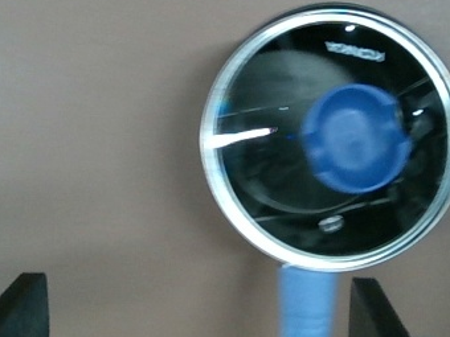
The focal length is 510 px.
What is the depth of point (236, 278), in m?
0.42
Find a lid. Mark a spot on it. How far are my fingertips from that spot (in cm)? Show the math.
Where the fingertips would meet: pixel (199, 306), depth ≈ 16.4 cm
Lid: pixel (335, 123), depth ≈ 29.6 cm
Forward = object depth - fingertip depth = 29.6 - 16.4 = 13.2 cm
Right of the fingertips ≈ 7.0 cm
Down from the fingertips ≈ -5.6 cm
Total distance = √(forward² + right² + down²) = √(13.2² + 7.0² + (-5.6)²) = 16.0 cm
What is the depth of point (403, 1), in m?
0.42
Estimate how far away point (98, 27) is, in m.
0.41
